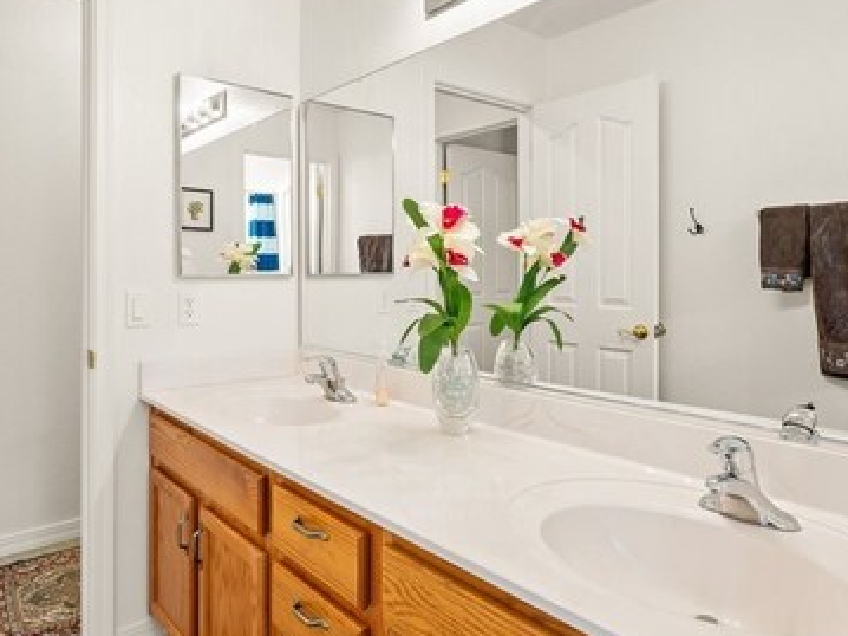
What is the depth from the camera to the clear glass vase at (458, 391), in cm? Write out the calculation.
Edges: (453, 348), (458, 435)
Actual span across the line of sight ≈ 20.2 cm
Span in pixels = √((458 − 453)² + (435 − 348)²) = 87 px
Focal length ≈ 640 px
Depth = focal length × actual span / span in pixels = 640 × 20.2 / 87 = 148.6 cm
